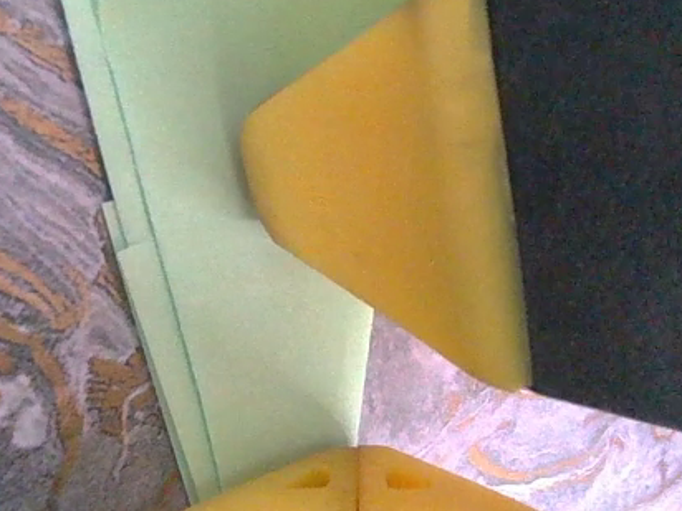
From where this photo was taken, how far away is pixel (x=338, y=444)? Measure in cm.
9.5
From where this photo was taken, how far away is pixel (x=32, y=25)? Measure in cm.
6.3
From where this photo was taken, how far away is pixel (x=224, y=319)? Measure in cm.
8.0
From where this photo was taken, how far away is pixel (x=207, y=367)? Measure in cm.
8.0
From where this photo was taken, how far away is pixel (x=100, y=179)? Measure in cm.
6.9
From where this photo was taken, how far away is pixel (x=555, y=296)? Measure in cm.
5.0
